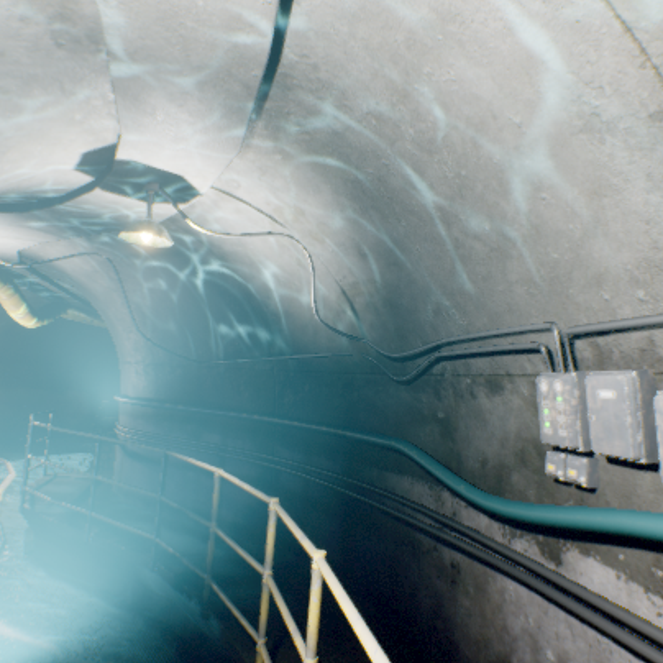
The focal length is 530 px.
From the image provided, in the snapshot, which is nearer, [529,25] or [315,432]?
[529,25]

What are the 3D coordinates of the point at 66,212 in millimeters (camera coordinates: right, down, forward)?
(-2880, -1294, 5874)

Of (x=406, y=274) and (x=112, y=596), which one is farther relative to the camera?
(x=112, y=596)

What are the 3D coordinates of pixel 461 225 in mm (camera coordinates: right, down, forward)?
(812, -652, 3230)

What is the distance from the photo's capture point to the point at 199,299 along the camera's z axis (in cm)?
727

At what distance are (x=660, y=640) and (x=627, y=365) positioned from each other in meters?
1.16

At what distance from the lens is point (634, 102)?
1.88m

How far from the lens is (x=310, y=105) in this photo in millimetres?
3265

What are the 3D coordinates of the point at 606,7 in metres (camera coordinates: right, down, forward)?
(0.92, -1.08, 1.74)

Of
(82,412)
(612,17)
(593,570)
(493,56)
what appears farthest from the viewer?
(82,412)

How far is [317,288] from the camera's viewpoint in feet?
18.0

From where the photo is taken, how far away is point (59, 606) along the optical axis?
22.1 feet

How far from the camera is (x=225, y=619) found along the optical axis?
4.56 meters

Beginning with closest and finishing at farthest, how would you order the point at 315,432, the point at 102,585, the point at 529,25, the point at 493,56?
the point at 529,25, the point at 493,56, the point at 315,432, the point at 102,585

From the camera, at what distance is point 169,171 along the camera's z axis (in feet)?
14.5

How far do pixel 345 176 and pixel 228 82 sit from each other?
3.52ft

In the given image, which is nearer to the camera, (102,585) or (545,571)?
(545,571)

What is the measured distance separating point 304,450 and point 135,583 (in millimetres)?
2643

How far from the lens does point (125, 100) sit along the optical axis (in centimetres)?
337

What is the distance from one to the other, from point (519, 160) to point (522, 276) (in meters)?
0.71

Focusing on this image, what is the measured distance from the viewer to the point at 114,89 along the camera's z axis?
10.6ft

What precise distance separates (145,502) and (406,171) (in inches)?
274

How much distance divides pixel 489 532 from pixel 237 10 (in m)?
3.41
